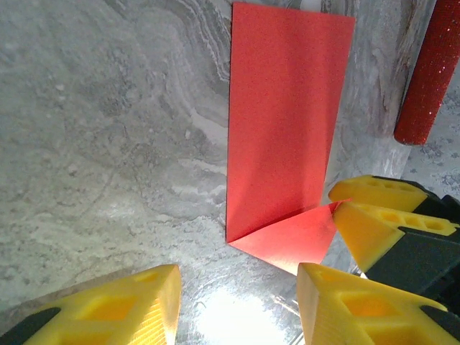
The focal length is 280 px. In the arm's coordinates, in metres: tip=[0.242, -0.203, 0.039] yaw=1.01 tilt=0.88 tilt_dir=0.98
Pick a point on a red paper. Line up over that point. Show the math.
Red paper: at (290, 53)
Where the gripper would land: (179, 241)
Error right in the image: about 0.070 m
Error up in the image: about 0.063 m
Image right, in the arm's axes = (cos(yaw), sin(yaw)) = (cos(1.01), sin(1.01)) = (0.532, 0.847)
Image up, in the arm's axes = (-sin(yaw), cos(yaw)) = (-0.847, 0.532)
Move = error right * image right + error up * image up = 0.070 * (0.532, 0.847) + 0.063 * (-0.847, 0.532) = (-0.016, 0.093) m
Target = tip + move = (0.242, -0.203) + (-0.016, 0.093) = (0.226, -0.110) m
Distance to move = sqrt((-0.016)^2 + 0.093^2) = 0.094 m
Lined up before moving (within 0.02 m)? 0.094 >= 0.02, so no
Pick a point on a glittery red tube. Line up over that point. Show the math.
Glittery red tube: at (440, 52)
Where the gripper would land: (179, 241)
Error right in the image: about 0.348 m
Error up in the image: about 0.050 m
Image right, in the arm's axes = (cos(yaw), sin(yaw)) = (cos(1.01), sin(1.01)) = (0.532, 0.847)
Image up, in the arm's axes = (-sin(yaw), cos(yaw)) = (-0.847, 0.532)
Move = error right * image right + error up * image up = 0.348 * (0.532, 0.847) + 0.050 * (-0.847, 0.532) = (0.143, 0.321) m
Target = tip + move = (0.242, -0.203) + (0.143, 0.321) = (0.385, 0.118) m
Distance to move = sqrt(0.143^2 + 0.321^2) = 0.351 m
Lined up before moving (within 0.02 m)? 0.351 >= 0.02, so no
